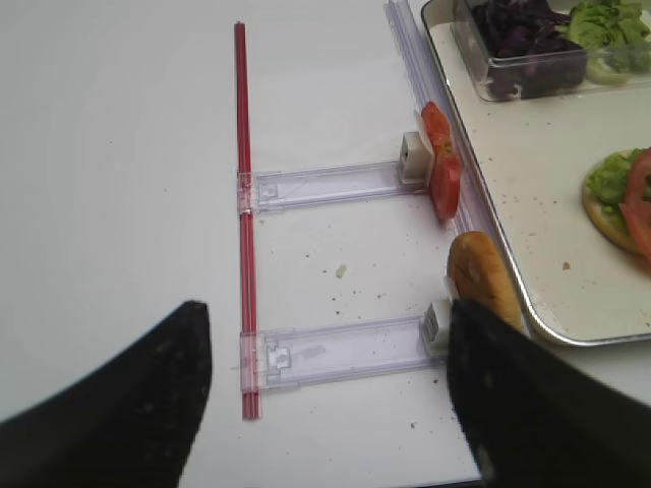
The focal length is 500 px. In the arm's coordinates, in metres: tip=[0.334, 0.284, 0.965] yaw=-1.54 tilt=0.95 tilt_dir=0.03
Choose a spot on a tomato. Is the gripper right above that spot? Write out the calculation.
Tomato: at (446, 175)
Spot straight below the gripper: (326, 461)
Offset right in the image ~ 0.085 m
Offset up in the image ~ 0.174 m
Image right, in the arm's axes = (cos(yaw), sin(yaw)) = (cos(-1.54), sin(-1.54)) = (0.031, -1.000)
Image up, in the arm's axes = (-sin(yaw), cos(yaw)) = (1.000, 0.031)
Move = offset right * image right + offset up * image up = 0.085 * (0.031, -1.000) + 0.174 * (1.000, 0.031) = (0.177, -0.080) m
Goal = tip + move = (0.334, 0.284) + (0.177, -0.080) = (0.511, 0.204) m
Length of the move = sqrt(0.177**2 + (-0.080)**2) = 0.194 m
Lined up (within 0.02 m)? 0.194 >= 0.02, so no
